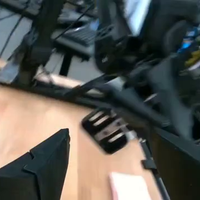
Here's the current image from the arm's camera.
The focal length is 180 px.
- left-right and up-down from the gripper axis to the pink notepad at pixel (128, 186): 6 centimeters right, then 22 centimeters down
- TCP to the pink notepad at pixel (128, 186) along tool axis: 18 centimeters
